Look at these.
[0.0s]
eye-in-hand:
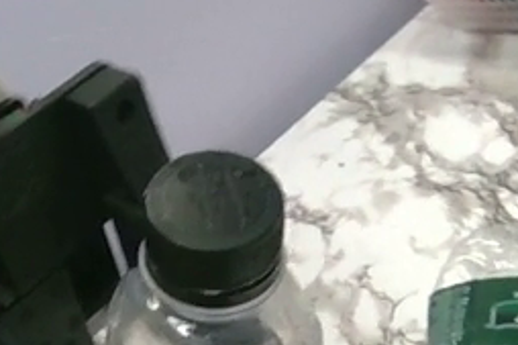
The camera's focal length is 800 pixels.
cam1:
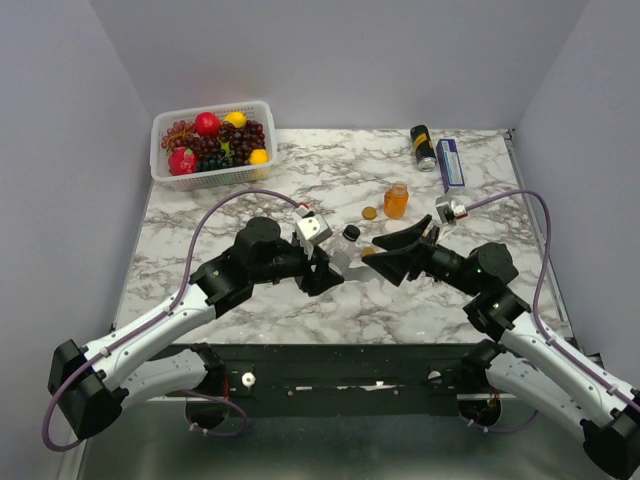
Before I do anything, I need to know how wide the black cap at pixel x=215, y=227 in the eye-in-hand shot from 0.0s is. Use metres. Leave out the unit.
0.027

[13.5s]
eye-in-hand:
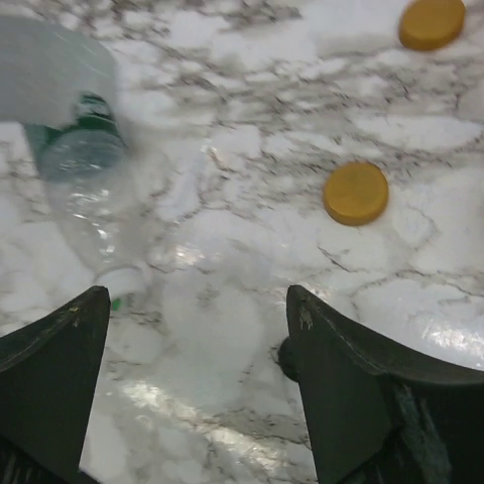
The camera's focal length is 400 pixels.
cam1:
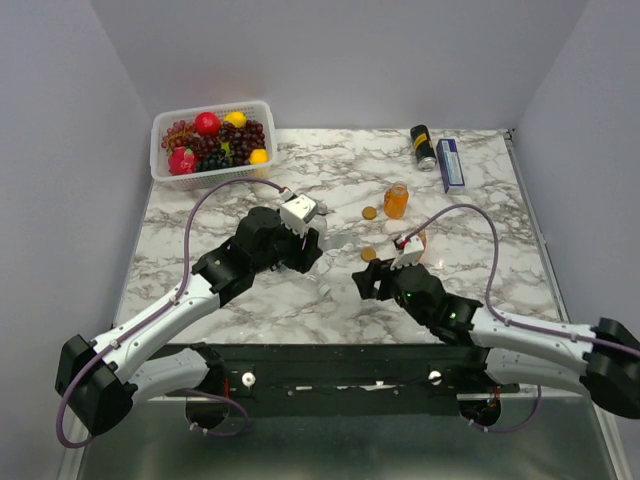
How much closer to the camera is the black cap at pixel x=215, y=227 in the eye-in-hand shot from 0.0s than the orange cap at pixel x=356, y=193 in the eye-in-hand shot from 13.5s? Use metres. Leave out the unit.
0.084

